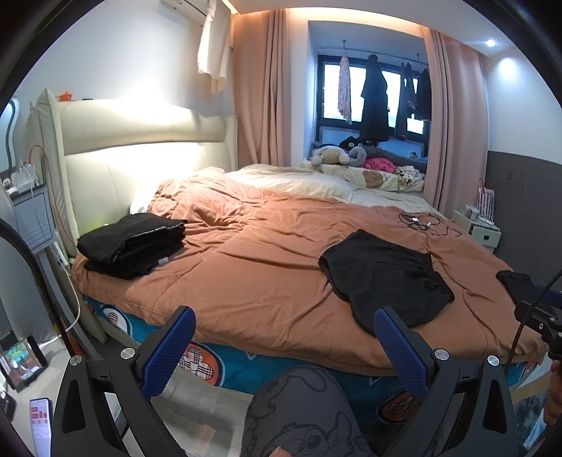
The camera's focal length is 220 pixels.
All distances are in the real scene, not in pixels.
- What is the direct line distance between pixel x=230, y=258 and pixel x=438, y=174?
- ~1.90 meters
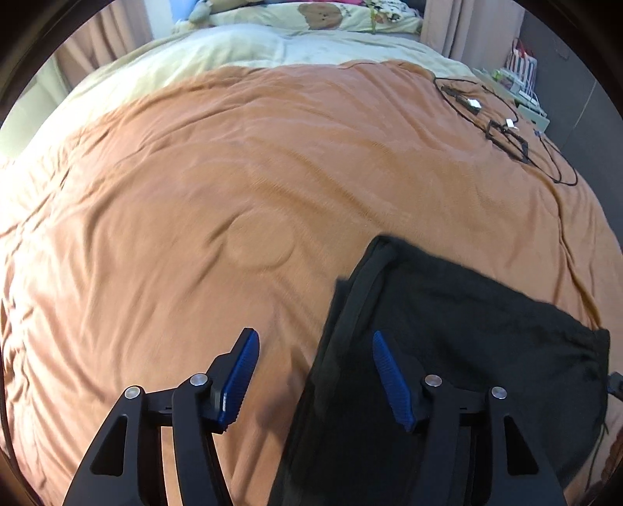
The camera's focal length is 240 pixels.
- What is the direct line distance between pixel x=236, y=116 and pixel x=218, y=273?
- ~0.22 meters
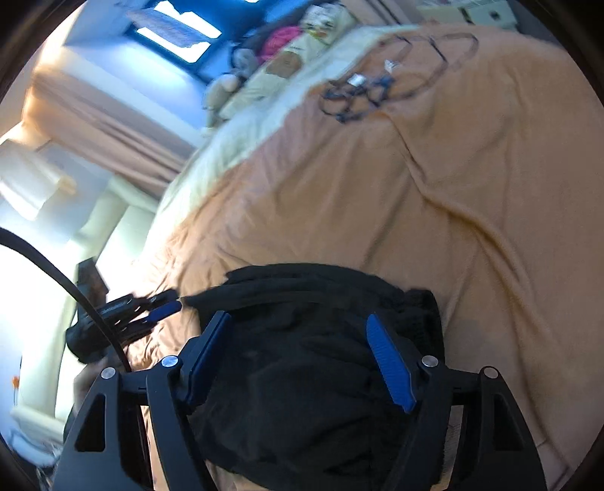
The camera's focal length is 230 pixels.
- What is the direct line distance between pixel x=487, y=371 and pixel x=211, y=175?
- ~0.88 meters
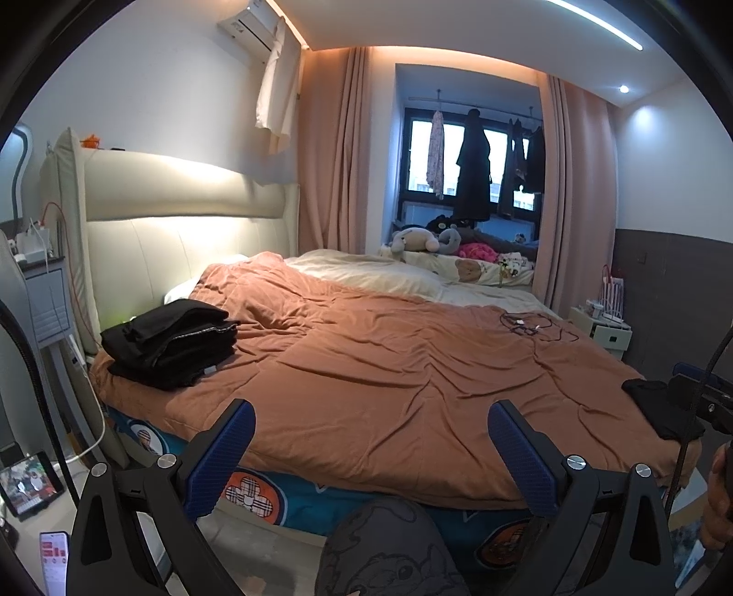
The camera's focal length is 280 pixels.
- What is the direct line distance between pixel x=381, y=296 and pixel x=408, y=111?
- ~2.38 meters
